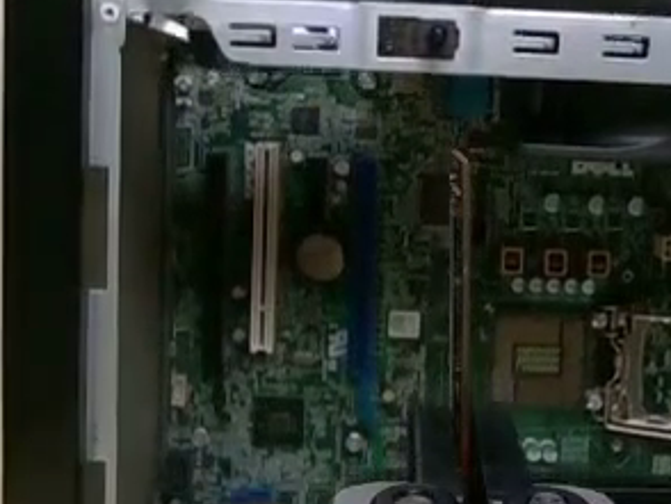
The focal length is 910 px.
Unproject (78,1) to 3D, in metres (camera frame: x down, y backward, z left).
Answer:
(-0.061, -0.219, 0.062)

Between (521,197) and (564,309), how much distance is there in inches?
2.03

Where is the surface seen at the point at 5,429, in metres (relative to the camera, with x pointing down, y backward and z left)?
(0.045, -0.237, 0.083)

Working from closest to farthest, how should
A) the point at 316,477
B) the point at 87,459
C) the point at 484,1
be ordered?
the point at 87,459, the point at 484,1, the point at 316,477

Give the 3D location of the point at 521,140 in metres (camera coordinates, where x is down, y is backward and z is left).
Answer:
(-0.030, -0.236, -0.050)

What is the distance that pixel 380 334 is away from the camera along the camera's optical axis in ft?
1.273

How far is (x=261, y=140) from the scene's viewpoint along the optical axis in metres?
0.378

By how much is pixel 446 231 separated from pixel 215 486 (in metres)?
0.148

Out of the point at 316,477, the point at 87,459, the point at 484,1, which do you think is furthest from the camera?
the point at 316,477

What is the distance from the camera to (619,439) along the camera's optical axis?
0.391m

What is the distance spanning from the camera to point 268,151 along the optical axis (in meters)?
0.375

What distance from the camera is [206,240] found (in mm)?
383

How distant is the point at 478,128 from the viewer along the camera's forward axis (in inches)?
14.61

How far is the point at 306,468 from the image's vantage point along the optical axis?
15.65 inches

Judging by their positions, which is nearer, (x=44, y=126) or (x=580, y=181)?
(x=44, y=126)

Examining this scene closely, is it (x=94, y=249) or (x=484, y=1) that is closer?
(x=94, y=249)

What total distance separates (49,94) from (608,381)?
26.5 centimetres

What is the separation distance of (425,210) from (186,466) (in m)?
0.150

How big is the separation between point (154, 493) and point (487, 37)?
0.831 feet

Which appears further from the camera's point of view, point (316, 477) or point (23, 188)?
point (316, 477)

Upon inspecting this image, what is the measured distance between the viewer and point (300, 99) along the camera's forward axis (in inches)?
14.76

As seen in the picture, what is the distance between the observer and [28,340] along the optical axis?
0.765 feet
